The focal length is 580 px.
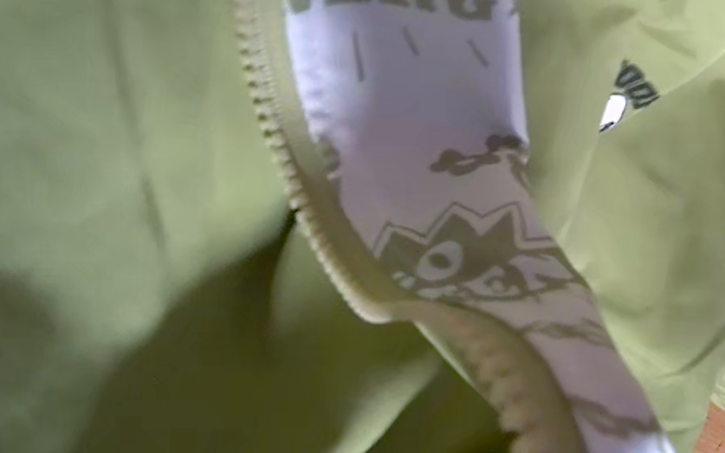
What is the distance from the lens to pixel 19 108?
11.9cm

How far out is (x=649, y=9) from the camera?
0.167m

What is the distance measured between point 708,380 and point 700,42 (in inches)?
6.22

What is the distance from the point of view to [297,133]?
127 mm

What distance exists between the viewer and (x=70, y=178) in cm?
12.6

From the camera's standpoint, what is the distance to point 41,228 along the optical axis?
0.414 ft

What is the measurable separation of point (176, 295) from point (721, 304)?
22.6 centimetres

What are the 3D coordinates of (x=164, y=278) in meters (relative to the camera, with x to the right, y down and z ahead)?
(-0.038, 0.011, 0.142)

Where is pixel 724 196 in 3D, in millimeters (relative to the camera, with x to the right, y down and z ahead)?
(170, -15, 244)

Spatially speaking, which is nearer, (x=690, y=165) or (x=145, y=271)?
(x=145, y=271)

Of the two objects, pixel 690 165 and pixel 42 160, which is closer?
pixel 42 160

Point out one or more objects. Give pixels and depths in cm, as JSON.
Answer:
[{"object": "pale zipper teeth", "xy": [275, 113], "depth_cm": 12.7}]

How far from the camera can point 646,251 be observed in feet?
0.799

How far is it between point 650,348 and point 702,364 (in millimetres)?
29

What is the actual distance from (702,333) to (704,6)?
14.7 centimetres

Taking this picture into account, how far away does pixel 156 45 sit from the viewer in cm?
12.9

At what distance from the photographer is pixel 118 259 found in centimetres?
13.5
